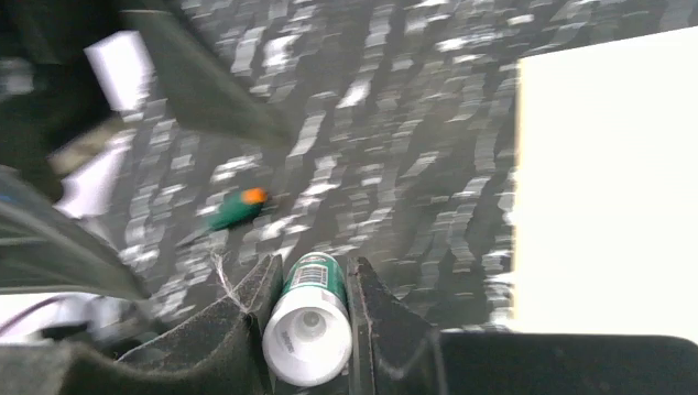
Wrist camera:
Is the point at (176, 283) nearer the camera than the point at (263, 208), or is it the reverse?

The point at (263, 208)

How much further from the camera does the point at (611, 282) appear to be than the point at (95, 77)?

82 millimetres

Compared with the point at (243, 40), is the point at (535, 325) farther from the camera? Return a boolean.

False

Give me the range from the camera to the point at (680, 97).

295 millimetres

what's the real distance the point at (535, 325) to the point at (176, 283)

438 millimetres

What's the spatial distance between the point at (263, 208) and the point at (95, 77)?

297 millimetres

